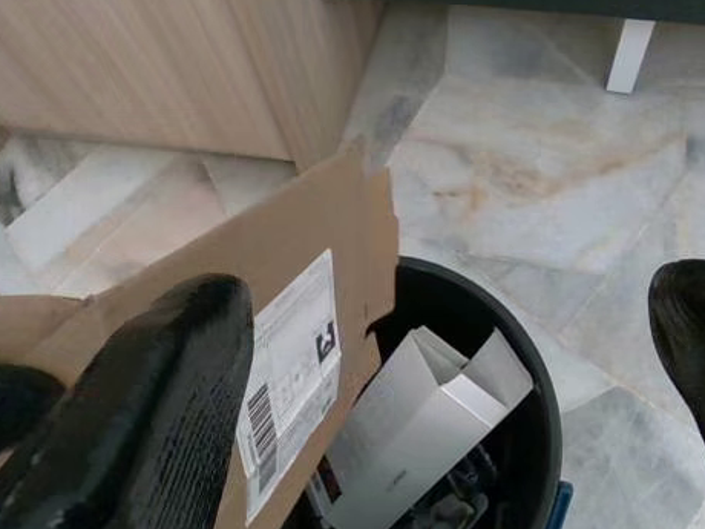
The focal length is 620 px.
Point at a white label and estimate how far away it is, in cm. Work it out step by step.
Position in the image: (287, 376)
Opposite edges: (275, 487), (312, 262)
Size in pixels = √((312 − 275)² + (487 − 262)²) = 228 px
Real size ≈ 11.2 cm
Depth = focal length × real size ÷ size in pixels = 620 × 11.2 ÷ 228 = 30.5 cm
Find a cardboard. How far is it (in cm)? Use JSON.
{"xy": [319, 235], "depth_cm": 29.9}
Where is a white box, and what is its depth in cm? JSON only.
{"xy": [419, 428], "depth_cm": 52.6}
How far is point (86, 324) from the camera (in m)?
0.15
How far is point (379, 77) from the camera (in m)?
0.96
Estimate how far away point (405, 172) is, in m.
0.88
